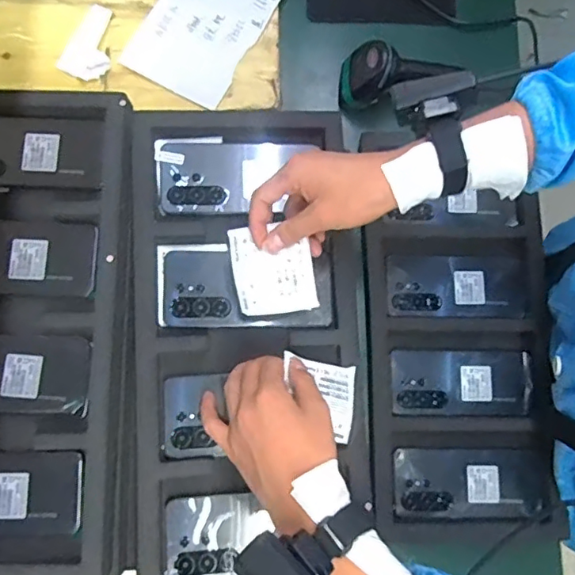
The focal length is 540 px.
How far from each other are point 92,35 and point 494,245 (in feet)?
1.94

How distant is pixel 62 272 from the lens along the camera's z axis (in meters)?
0.55

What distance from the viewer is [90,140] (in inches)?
22.38

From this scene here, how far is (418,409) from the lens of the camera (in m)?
0.64

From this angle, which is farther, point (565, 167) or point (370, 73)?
point (370, 73)

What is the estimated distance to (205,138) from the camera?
579 millimetres

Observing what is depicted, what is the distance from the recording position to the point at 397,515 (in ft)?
2.03

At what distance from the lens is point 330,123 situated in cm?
58.2

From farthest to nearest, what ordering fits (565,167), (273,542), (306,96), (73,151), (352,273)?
(306,96), (352,273), (73,151), (565,167), (273,542)

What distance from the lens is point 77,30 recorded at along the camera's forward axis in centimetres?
73.0

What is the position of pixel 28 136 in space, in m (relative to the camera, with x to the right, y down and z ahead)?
(-0.274, -0.159, 0.573)

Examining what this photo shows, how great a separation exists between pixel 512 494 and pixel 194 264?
44.6cm

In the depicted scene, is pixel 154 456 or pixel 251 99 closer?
pixel 154 456

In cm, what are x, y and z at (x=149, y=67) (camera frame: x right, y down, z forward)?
(-18.3, -29.1, 71.9)

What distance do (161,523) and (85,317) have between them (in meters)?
0.21

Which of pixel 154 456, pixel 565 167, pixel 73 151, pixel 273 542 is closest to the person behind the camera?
pixel 273 542

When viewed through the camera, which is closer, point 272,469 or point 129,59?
point 272,469

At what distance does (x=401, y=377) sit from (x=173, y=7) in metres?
0.57

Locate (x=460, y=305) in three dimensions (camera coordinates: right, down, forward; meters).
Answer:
(0.210, 0.022, 0.659)

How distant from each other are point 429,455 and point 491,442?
7.4 centimetres

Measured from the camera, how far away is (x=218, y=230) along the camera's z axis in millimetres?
561

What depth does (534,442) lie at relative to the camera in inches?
24.90

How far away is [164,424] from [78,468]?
0.09 m
